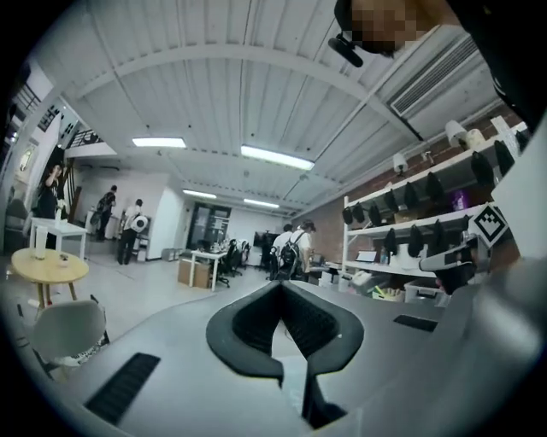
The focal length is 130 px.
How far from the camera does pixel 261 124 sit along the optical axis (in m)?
1.76

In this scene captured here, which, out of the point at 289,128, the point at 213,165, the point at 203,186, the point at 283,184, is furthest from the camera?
the point at 203,186

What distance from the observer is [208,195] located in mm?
4053

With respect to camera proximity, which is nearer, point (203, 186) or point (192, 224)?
point (203, 186)

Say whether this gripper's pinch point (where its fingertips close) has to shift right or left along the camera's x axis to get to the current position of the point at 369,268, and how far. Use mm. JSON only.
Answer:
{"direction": "right", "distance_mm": 1035}

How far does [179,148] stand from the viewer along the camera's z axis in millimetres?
2323

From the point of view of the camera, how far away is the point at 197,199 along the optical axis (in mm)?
5203

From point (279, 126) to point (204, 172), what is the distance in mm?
2743

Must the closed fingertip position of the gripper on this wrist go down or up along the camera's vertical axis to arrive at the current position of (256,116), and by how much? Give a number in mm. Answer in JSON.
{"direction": "up", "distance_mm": 1577}

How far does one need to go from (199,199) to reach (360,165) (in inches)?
233.85

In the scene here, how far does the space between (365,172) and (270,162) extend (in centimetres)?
197.1

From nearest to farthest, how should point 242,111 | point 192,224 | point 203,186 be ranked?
point 242,111
point 203,186
point 192,224

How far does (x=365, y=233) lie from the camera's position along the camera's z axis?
1400 mm

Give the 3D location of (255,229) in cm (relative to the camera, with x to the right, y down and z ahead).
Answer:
(-93.3, 47.4, 544.6)

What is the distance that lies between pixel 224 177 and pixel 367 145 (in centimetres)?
365.0

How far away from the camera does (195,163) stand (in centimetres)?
295.8

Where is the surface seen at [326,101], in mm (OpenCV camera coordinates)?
(637, -1490, 1261)

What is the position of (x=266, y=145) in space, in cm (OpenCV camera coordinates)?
(-20.2, -136.2, 222.9)

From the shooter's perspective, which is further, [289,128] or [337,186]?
[337,186]

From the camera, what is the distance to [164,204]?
3.48 metres

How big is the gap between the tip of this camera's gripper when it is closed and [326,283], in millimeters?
2492

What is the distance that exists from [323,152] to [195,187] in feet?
14.69

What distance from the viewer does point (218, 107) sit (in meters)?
1.46

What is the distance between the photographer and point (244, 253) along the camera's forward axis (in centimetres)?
432.7

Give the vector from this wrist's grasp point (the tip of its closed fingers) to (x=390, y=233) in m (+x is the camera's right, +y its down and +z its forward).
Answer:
(1.117, 0.100, 0.933)

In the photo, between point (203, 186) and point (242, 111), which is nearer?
point (242, 111)

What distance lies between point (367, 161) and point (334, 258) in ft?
7.32
